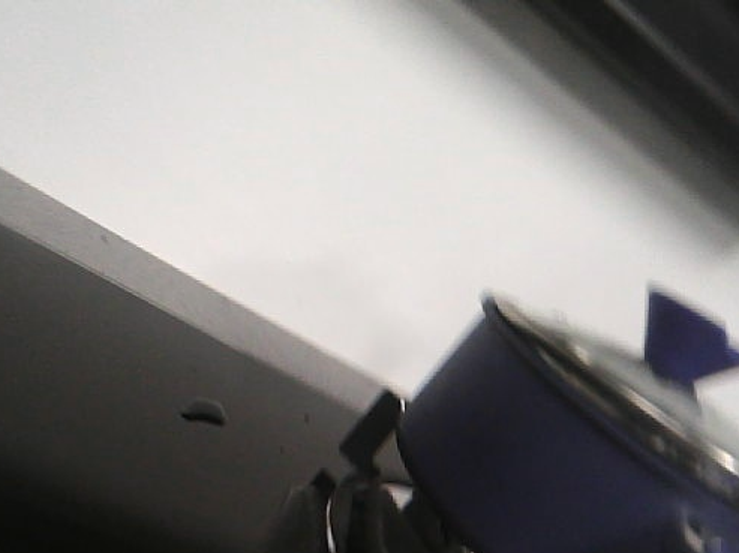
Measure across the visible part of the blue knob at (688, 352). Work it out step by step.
Real span ≈ 3.3 cm
Opposite edges: (670, 381), (710, 318)
Apparent span = sqrt((710 - 670)^2 + (381 - 318)^2) = 75 px
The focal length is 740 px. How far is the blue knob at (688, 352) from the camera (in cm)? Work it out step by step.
Depth = focal length * real span / apparent span = 740 * 3.3 / 75 = 32.6 cm
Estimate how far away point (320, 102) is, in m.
0.533
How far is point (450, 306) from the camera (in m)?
0.619
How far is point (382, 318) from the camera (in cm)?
61.6
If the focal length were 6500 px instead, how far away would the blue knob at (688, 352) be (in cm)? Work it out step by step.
Depth = focal length * real span / apparent span = 6500 * 3.3 / 75 = 286.0 cm
